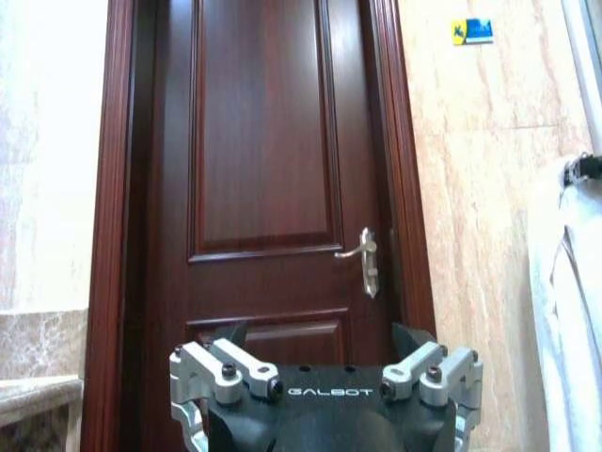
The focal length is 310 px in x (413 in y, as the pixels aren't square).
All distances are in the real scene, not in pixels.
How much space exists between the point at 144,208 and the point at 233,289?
31.1 centimetres

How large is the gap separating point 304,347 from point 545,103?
0.858 m

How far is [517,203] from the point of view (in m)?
0.812

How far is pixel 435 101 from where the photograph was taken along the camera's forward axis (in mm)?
868

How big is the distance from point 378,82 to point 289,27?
0.349 meters

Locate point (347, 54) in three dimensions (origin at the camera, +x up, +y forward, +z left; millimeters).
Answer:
(431, 1000, -138)

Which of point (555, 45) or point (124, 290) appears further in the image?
point (555, 45)

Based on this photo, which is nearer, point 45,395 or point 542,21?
point 45,395

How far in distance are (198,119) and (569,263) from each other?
98.8cm

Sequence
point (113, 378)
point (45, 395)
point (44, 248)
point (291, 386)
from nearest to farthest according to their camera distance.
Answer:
point (291, 386) < point (45, 395) < point (113, 378) < point (44, 248)

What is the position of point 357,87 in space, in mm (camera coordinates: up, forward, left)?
(342, 978, -168)

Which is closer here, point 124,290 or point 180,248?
point 124,290

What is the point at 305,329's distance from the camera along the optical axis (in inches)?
33.24

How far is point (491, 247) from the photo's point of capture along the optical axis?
0.792m

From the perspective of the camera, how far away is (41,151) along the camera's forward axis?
32.82 inches

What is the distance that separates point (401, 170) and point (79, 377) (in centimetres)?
88.0

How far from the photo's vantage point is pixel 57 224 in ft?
2.621

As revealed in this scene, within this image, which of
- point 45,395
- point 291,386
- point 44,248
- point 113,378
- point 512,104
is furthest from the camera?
point 512,104

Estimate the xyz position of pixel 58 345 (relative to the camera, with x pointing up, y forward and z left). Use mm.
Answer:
(-209, 725, 593)

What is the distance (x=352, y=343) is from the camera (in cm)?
84.0

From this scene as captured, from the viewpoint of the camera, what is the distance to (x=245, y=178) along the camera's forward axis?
922mm

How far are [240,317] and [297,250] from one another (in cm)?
21.4

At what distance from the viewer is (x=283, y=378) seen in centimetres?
14.3
